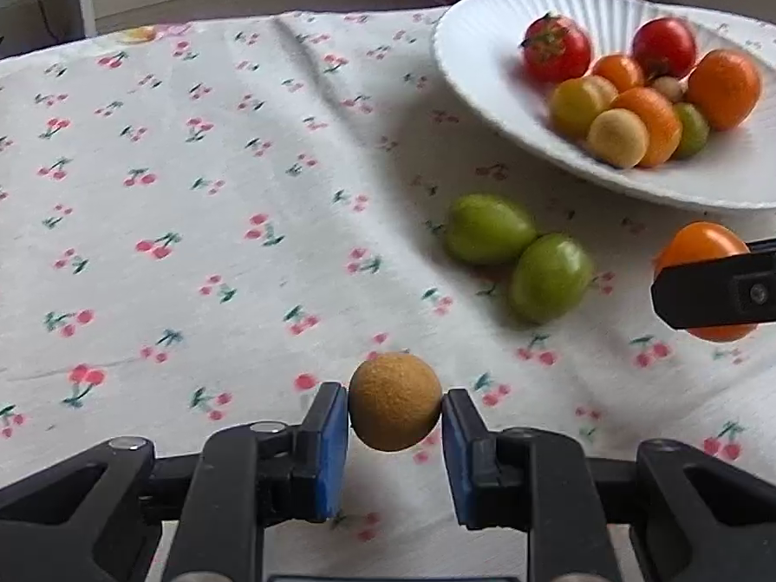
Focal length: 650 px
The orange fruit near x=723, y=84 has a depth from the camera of 28.5 cm.
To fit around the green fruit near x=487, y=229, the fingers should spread 3.4 cm.
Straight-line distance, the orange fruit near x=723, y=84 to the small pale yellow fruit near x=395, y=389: 24.4 cm.
